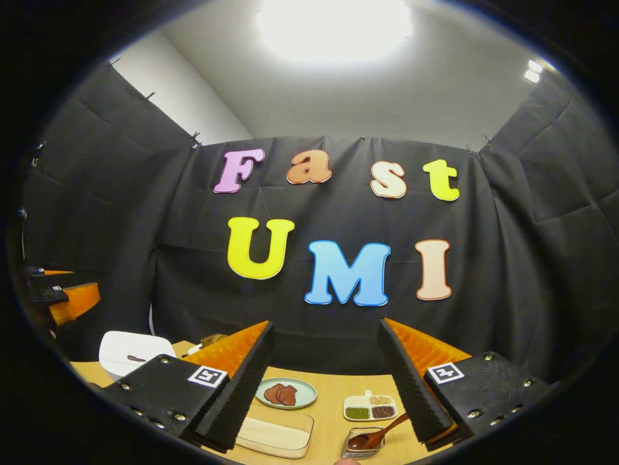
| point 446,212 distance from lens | 84.2 centimetres |
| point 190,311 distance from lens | 84.5 centimetres |
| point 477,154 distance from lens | 89.7 centimetres |
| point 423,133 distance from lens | 195.9 centimetres |
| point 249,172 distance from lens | 106.7 centimetres |
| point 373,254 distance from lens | 84.2 centimetres |
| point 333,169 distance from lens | 102.7 centimetres |
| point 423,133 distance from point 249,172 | 215.1 centimetres |
